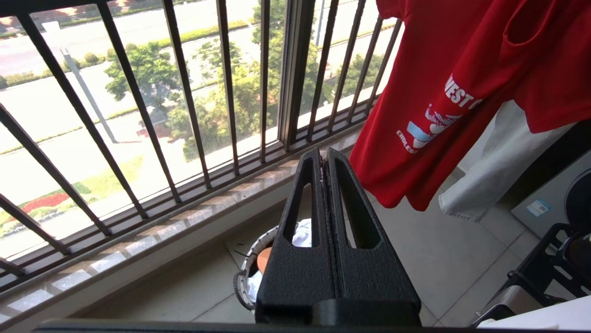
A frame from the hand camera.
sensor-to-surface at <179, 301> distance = 122.9 cm
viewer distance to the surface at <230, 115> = 106.3 cm
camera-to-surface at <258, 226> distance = 145.5 cm
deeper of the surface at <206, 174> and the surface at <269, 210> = the surface at <269, 210>
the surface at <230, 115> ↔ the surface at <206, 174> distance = 25.3 cm
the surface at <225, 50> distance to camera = 89.7 cm
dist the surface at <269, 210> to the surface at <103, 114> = 82.2 cm
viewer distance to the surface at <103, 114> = 81.2 cm
